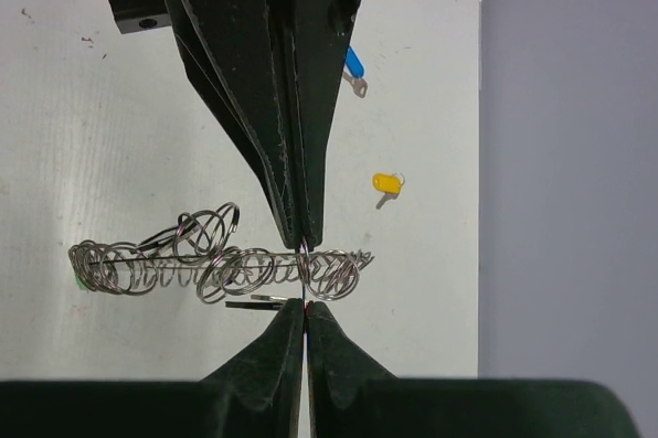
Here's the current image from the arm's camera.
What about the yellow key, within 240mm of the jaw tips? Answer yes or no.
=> no
